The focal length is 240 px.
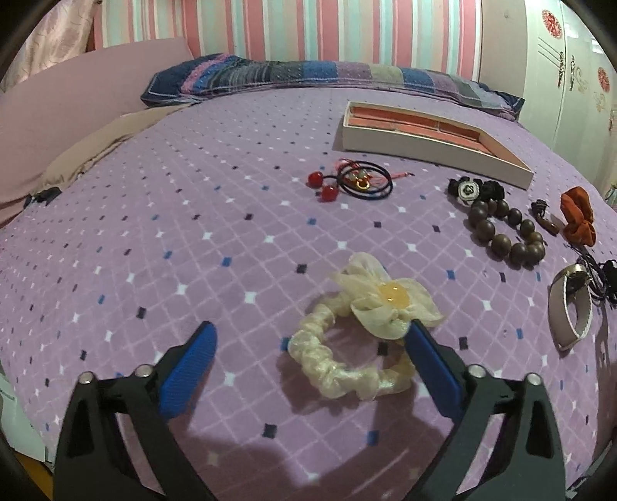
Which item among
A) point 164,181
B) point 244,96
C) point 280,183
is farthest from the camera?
point 244,96

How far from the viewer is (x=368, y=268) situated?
119 mm

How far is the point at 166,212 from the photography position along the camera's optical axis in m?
0.203

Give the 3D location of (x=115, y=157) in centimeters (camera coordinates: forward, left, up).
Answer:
(42.2, 50.2, 24.8)

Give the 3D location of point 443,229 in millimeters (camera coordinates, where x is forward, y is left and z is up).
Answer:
(178, -114, 20)

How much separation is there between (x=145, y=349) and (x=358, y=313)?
12.8cm

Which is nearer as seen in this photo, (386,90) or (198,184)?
(198,184)

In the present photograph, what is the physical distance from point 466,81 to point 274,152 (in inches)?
62.03

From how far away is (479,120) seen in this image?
609 mm

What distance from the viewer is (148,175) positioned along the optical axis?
283mm

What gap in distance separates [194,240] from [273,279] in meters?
0.078

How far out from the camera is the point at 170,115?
70.0cm

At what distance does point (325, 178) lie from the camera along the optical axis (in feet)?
0.751

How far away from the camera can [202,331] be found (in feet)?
0.326

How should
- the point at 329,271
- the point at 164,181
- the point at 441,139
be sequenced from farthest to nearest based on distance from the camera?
the point at 441,139 → the point at 164,181 → the point at 329,271

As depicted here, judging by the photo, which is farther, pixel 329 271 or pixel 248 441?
pixel 329 271

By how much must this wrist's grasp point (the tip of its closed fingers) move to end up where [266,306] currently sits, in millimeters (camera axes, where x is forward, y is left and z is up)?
(4, 24, 3)

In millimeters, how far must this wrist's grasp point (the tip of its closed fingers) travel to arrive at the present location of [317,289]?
18

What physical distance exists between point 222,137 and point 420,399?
457 mm

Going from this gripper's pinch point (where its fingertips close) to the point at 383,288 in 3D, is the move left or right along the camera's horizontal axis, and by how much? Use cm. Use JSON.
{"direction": "right", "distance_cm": 3.6}

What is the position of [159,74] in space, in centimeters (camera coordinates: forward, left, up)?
(88.1, 87.8, 104.7)

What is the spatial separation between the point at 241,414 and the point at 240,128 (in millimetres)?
477

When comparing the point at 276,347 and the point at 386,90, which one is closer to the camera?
the point at 276,347

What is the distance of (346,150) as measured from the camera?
0.300 meters

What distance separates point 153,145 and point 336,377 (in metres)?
0.564

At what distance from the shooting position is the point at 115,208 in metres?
0.224

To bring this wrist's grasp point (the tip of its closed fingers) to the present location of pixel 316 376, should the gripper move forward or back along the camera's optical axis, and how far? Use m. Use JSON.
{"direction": "back", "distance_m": 0.041}
